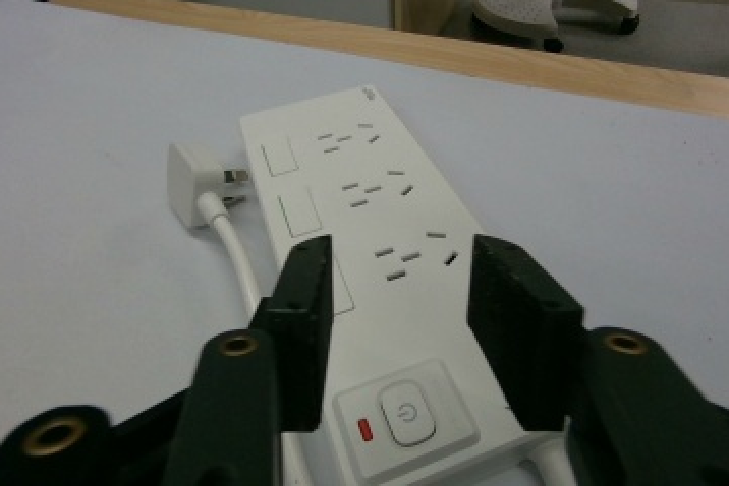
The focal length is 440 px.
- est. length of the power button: 2 centimeters
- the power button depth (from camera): 13 centimeters
